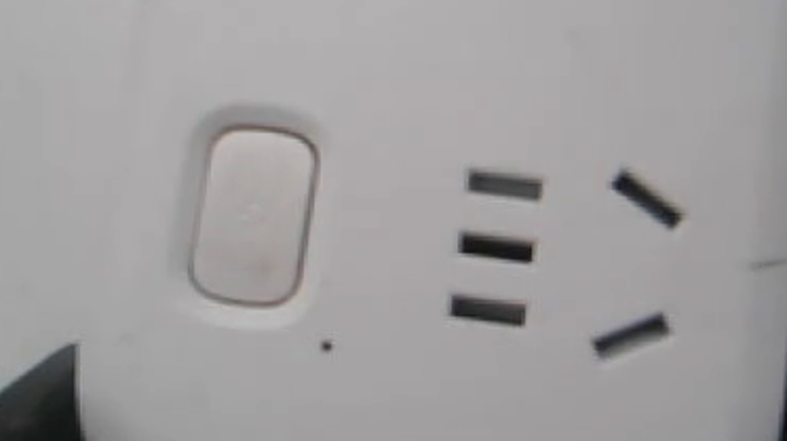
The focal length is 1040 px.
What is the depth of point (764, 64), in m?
0.101
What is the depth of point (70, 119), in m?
0.134
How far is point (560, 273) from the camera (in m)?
0.098
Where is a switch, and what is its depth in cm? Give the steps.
Position in the image: (262, 169)
Edge pixels: (240, 303), (267, 130)
Size in pixels = √((267 - 240)² + (303 - 130)²) = 175 px
Actual size ≈ 1.7 cm
Distance = focal length × actual size / size in pixels = 1040 × 1.7 / 175 = 10.1 cm
